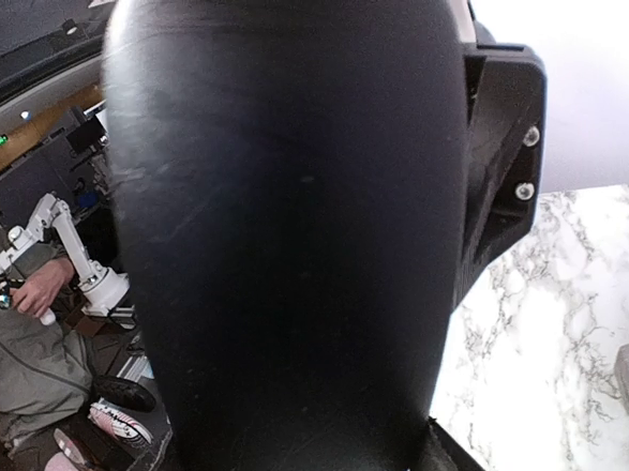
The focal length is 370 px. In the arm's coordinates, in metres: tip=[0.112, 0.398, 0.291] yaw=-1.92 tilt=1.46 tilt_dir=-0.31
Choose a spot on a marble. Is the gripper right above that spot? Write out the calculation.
Marble: at (527, 395)
Spot straight below the gripper: (302, 441)
Gap right in the image ≈ 0.142 m
Gap up in the image ≈ 0.134 m
Image right, in the arm's axes = (cos(yaw), sin(yaw)) = (cos(-1.92), sin(-1.92)) = (-0.342, -0.940)
Image up, in the arm's axes = (-sin(yaw), cos(yaw)) = (0.940, -0.342)
Move = gap right * image right + gap up * image up = 0.142 * (-0.342, -0.940) + 0.134 * (0.940, -0.342) = (0.077, -0.179) m
Target = tip + move = (0.112, 0.398) + (0.077, -0.179) = (0.189, 0.219) m
Length of the move = sqrt(0.077^2 + (-0.179)^2) = 0.195 m
Lined up (within 0.02 m)? 0.195 >= 0.02, so no
